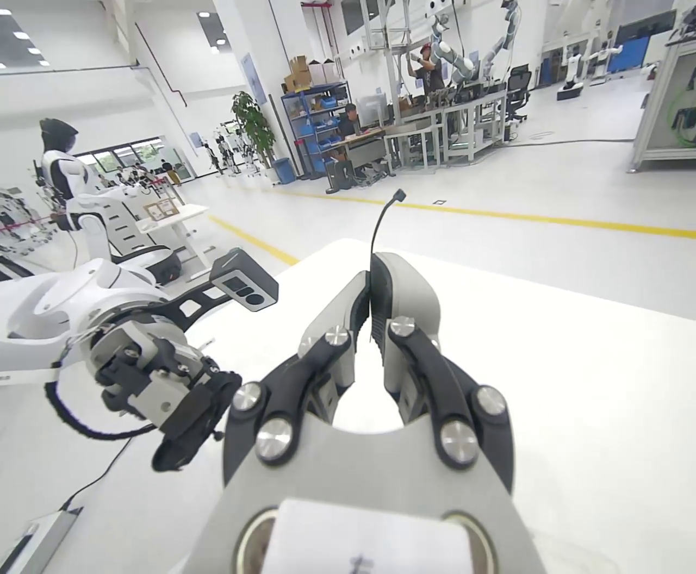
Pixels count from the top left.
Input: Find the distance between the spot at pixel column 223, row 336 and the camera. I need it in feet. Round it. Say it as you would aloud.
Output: Two feet
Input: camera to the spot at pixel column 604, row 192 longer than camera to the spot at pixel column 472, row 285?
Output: Yes
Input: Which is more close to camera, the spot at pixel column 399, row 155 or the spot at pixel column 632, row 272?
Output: The spot at pixel column 632, row 272
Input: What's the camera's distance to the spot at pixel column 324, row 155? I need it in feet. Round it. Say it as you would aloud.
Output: Fourteen feet
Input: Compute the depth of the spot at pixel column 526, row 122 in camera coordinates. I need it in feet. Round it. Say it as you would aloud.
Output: Fifteen feet
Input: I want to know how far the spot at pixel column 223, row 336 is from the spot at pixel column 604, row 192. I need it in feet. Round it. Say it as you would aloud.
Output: Ten feet
